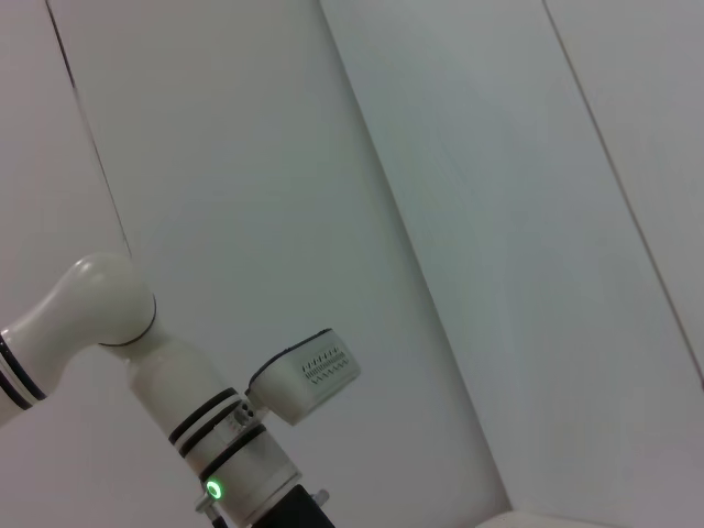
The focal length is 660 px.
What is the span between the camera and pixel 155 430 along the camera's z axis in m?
0.850

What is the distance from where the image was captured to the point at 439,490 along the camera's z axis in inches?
37.67

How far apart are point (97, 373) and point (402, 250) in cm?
45.6

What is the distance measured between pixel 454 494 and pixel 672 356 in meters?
0.444

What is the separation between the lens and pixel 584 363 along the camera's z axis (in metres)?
0.722

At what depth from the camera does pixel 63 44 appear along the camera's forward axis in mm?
909

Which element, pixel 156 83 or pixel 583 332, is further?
pixel 156 83

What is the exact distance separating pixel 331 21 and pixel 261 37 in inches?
4.25

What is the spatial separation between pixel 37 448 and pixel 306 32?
0.681 m

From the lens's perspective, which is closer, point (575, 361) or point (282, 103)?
point (575, 361)

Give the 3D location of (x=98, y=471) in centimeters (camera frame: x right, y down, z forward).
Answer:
(-31.9, 25.1, 82.1)

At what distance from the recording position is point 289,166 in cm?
97.4

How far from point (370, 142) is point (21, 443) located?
2.024 ft

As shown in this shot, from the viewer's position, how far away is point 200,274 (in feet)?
2.979

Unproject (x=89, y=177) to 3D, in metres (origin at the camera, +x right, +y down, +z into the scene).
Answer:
(-0.356, -0.116, 0.887)

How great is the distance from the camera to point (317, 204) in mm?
978

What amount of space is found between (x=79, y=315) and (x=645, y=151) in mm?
483

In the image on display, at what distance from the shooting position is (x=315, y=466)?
0.907 meters

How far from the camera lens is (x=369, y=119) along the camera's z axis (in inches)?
39.14

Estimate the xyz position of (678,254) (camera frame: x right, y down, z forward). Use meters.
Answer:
(0.278, -0.010, 0.587)

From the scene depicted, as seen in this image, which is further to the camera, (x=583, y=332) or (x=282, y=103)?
(x=282, y=103)
